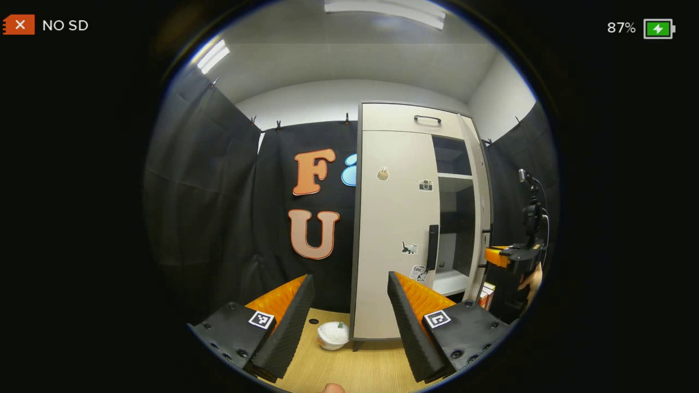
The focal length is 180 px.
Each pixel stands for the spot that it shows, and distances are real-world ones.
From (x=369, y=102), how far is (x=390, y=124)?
0.144 m

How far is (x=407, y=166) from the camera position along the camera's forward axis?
1.723ft

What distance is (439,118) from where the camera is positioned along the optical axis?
536mm

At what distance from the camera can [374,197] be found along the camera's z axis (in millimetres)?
526

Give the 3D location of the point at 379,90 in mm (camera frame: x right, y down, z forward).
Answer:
(360, -1433, 1650)

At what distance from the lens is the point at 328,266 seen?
103.0 centimetres

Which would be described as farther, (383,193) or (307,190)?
(307,190)

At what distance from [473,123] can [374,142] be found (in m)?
0.423

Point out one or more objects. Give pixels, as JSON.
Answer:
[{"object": "wooden bench", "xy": [349, 371]}]

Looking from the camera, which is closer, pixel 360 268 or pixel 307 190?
pixel 360 268

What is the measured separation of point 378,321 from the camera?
0.470 meters

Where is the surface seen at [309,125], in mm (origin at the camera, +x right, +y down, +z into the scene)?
(-305, -649, 1245)

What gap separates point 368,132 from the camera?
1.834ft

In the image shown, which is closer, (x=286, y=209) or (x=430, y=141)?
(x=430, y=141)

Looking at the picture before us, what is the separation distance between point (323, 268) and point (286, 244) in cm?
31.4

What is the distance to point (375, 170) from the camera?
0.537 m

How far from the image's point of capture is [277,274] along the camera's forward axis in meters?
1.101

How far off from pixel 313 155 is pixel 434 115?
86.3cm
